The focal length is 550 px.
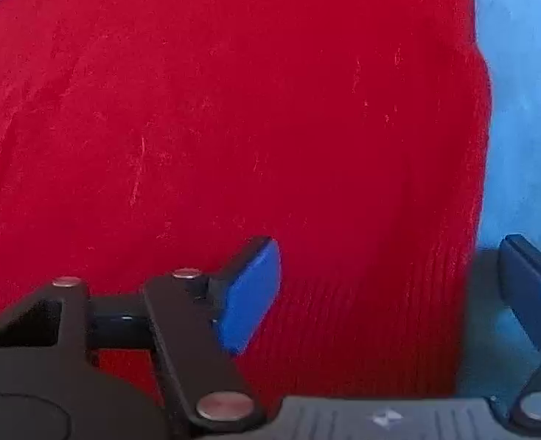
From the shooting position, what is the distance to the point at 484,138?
0.168 metres

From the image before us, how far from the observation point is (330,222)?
0.593 ft

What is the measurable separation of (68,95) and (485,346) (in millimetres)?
255

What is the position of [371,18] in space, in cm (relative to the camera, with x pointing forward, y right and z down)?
(22.5, 4.3, -8.8)

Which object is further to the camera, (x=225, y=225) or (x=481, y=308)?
(x=225, y=225)

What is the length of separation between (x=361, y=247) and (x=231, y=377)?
4.13 inches

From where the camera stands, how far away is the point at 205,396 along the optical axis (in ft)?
0.224

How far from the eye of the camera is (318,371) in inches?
5.65

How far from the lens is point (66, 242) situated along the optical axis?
0.226 metres

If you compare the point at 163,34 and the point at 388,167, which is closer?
the point at 388,167

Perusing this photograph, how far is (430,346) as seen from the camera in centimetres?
13.3

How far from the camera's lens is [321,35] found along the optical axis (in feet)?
0.765

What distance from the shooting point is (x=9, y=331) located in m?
0.085

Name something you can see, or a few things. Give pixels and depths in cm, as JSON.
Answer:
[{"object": "red knitted garment", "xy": [229, 47], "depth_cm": 25.4}]

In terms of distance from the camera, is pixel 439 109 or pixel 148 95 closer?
pixel 439 109

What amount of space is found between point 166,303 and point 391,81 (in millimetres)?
143

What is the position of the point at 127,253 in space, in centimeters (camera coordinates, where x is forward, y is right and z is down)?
(20.9, -5.6, 1.4)

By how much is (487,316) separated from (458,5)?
13.7 centimetres
